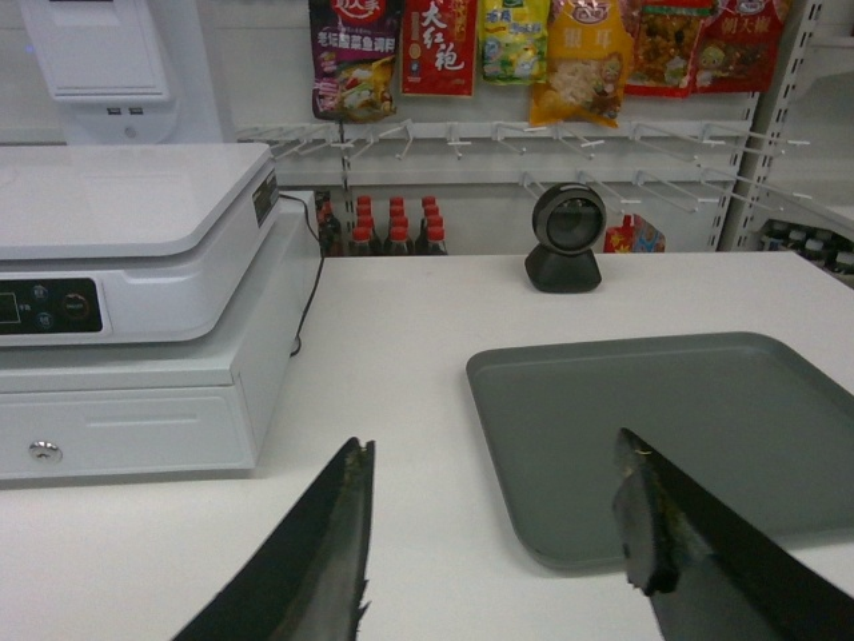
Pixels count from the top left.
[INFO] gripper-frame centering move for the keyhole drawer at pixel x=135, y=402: Left by 218 mm, down by 163 mm.
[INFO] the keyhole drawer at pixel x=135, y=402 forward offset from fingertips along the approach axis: 218 mm.
